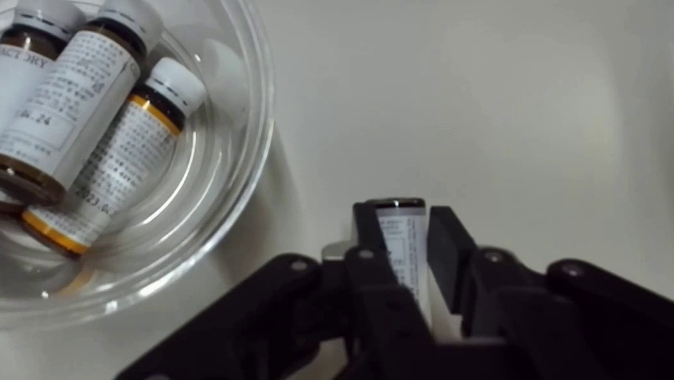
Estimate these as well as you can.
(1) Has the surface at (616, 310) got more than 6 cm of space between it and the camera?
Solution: Yes.
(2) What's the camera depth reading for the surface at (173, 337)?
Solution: 9.2 cm.
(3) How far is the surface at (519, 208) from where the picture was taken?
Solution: Around 25.7 cm.
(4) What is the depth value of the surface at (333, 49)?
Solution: Estimated at 22.1 cm.
